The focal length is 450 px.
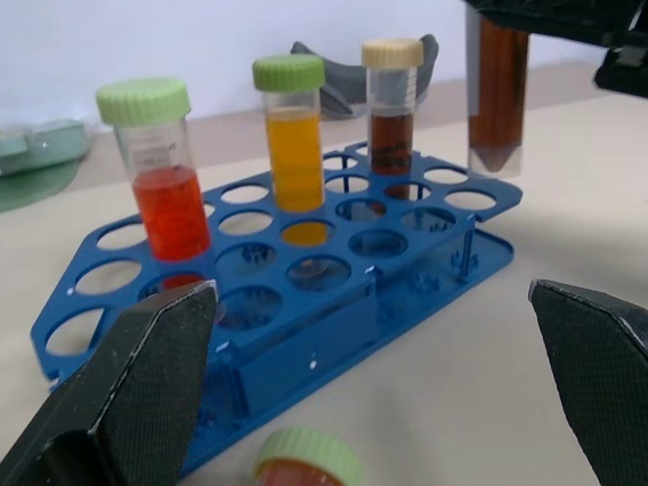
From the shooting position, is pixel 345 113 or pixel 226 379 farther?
pixel 345 113

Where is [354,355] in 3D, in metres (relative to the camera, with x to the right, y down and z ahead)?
(0.014, 0.051, 0.202)

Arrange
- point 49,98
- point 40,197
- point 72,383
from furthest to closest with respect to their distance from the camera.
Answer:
point 49,98 → point 40,197 → point 72,383

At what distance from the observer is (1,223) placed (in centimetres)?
35.8

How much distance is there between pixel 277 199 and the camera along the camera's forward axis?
0.823 ft

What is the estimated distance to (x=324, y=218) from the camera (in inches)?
9.35

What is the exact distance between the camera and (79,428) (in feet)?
0.18

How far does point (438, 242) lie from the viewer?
0.690ft

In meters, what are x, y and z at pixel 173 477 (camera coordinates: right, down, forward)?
(-0.025, 0.039, 0.074)

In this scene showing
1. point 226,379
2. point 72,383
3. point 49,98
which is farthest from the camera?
point 49,98

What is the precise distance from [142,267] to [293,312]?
8.1cm

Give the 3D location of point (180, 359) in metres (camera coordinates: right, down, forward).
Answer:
(-0.025, 0.021, 0.080)

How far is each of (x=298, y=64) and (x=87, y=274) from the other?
0.15m

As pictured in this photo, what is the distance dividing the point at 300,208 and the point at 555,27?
0.14 m

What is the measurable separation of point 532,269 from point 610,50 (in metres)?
0.13

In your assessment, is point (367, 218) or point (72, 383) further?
point (367, 218)

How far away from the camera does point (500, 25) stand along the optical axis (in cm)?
18.1

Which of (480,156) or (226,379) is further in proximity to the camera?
(480,156)

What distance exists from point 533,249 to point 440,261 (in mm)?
68

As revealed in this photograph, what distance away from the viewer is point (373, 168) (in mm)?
284

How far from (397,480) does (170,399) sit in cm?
11.0

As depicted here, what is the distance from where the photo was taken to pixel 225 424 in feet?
0.57

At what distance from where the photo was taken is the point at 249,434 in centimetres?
17.4
